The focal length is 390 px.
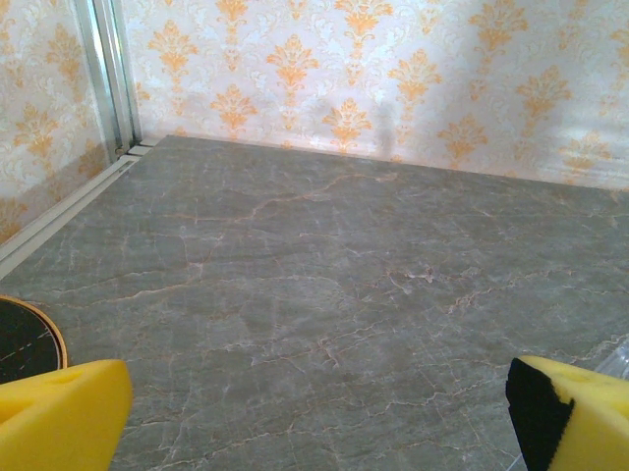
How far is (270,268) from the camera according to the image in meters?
0.292

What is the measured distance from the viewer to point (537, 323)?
268 mm

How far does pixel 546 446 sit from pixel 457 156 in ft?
1.466

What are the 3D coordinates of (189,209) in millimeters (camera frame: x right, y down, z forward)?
(-109, -24, 349)

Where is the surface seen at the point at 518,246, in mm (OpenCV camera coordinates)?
(187, 9, 344)

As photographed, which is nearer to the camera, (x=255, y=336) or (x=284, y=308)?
(x=255, y=336)

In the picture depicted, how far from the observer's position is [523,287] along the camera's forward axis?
0.981ft

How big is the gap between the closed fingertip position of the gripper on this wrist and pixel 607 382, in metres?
0.060

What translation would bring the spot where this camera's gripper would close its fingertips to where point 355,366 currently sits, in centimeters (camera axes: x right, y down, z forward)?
(2.5, 4.2, 13.2)

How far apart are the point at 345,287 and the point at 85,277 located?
18.2 centimetres

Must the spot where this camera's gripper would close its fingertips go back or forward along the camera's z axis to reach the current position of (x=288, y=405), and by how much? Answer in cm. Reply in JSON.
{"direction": "forward", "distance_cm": 10.9}

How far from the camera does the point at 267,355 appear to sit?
0.745ft

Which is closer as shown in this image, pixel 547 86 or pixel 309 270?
pixel 309 270

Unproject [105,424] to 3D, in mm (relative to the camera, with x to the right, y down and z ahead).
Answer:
(-46, 42, 86)

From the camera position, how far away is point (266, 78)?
0.458 metres

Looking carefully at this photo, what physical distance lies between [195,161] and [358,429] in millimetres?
334

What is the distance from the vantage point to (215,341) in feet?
0.759

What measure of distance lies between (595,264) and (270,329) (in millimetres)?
289

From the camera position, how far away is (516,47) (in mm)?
408

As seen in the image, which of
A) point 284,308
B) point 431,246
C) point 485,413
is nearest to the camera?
point 485,413

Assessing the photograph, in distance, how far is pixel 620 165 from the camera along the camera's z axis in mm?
460

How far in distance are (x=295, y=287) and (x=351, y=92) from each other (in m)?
0.279

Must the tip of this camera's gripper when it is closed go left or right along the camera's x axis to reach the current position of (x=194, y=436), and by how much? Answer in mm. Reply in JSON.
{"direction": "left", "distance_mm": 57}

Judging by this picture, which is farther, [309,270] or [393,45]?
[393,45]

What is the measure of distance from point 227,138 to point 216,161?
81 mm

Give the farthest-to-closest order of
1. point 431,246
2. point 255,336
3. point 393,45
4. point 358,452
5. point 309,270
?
point 393,45
point 431,246
point 309,270
point 255,336
point 358,452

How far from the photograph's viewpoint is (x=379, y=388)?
21.6 centimetres
